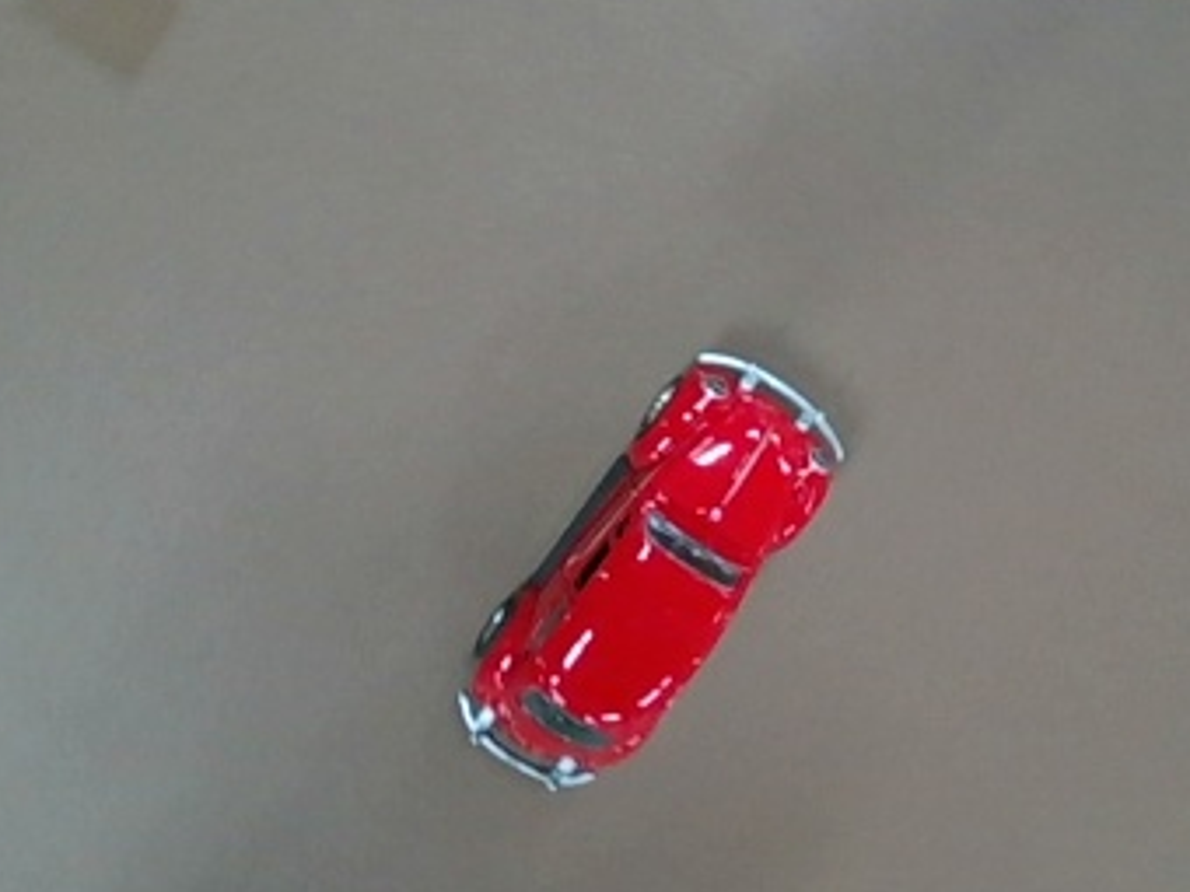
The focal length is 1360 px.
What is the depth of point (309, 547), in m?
0.334
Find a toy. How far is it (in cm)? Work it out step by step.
Location: (589, 652)
Edge pixels: (505, 763), (787, 383)
Size in the image = sqrt((787 - 505)^2 + (763 - 383)^2) = 473 px
True size ≈ 12.0 cm
Distance from the camera = focal length * true size / size in the image = 1360 * 12.0 / 473 = 34.5 cm
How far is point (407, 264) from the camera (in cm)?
32.1
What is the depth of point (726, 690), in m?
0.355
